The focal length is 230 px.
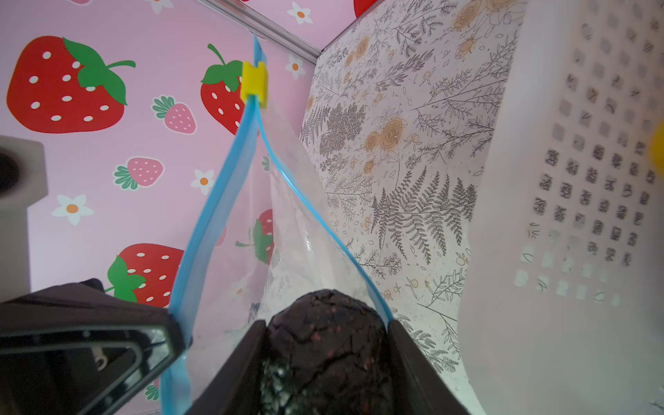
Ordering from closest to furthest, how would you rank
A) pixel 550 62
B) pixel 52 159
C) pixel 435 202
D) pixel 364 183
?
pixel 550 62 < pixel 435 202 < pixel 364 183 < pixel 52 159

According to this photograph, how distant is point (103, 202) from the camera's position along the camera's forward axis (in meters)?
0.527

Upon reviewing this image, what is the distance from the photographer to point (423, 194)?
0.871 feet

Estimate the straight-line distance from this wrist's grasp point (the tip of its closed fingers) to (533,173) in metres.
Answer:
0.109

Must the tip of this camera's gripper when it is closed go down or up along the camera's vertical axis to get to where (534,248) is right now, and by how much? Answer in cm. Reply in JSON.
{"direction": "up", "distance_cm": 3.1}

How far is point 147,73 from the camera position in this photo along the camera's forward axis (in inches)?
21.05

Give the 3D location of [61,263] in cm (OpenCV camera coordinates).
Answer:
(-58.3, 12.5, 50.7)

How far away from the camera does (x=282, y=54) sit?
0.668m

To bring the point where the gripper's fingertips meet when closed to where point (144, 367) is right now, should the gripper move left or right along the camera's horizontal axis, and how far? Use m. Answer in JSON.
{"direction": "left", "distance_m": 0.071}

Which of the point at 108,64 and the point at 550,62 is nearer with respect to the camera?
the point at 550,62

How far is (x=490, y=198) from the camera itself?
10.7 cm

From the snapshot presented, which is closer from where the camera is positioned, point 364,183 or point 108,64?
point 364,183

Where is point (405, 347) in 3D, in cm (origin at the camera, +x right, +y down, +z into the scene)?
(2.4, 4.2, 7.1)

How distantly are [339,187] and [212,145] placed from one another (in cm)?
39.8

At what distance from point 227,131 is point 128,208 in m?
0.287

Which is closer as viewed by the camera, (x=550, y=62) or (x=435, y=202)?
(x=550, y=62)

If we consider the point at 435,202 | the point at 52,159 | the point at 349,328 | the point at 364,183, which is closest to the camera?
the point at 349,328

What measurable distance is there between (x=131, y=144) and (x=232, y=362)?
658mm

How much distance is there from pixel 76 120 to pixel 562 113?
75.5 centimetres

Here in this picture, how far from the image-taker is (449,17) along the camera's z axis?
281 millimetres

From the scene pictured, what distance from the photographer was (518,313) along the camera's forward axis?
0.102 metres

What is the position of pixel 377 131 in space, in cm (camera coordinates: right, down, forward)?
(7.5, -10.2, 35.8)

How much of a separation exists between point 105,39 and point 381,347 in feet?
2.445

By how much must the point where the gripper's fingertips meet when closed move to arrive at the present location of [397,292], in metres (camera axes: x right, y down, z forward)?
(0.081, 0.048, 0.175)

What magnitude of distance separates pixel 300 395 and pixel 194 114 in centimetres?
67.0

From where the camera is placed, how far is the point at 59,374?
0.099 meters

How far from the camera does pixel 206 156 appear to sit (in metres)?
0.611
